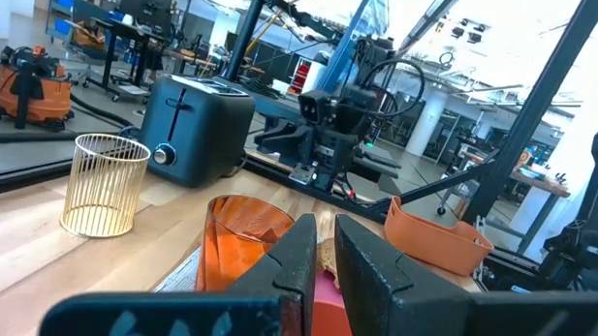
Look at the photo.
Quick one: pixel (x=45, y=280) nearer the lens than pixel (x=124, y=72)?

yes

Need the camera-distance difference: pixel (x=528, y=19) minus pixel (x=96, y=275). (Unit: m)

3.70 m

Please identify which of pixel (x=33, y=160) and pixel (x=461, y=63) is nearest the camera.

pixel (x=33, y=160)

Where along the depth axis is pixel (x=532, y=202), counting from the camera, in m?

3.70 m

